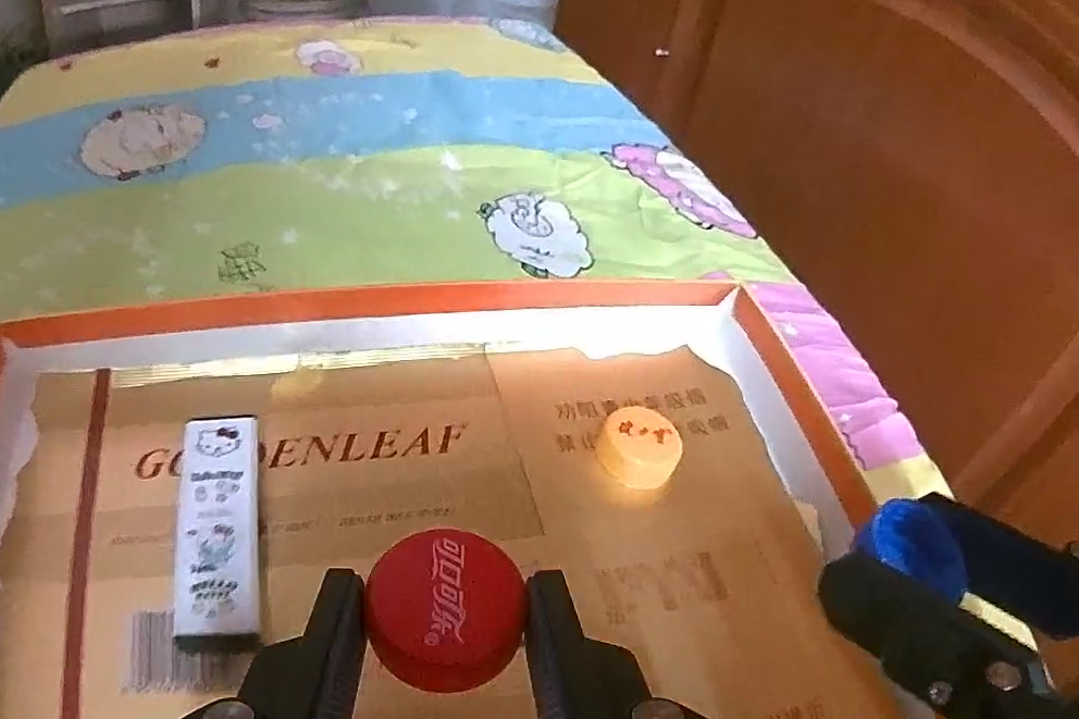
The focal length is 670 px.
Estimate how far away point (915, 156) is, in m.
0.397
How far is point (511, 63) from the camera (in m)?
0.486
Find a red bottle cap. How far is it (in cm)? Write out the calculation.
Pixel: (446, 600)
Endpoints: (445, 529), (445, 692)
Span in the image = 692 − 529 = 163 px
True span ≈ 3.0 cm
Depth = focal length × true span / span in the image = 670 × 3.0 / 163 = 12.3 cm
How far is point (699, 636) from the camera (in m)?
0.193
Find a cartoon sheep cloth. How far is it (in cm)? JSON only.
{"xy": [530, 227], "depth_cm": 33.0}
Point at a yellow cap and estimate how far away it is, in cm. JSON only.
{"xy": [639, 448], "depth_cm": 22.6}
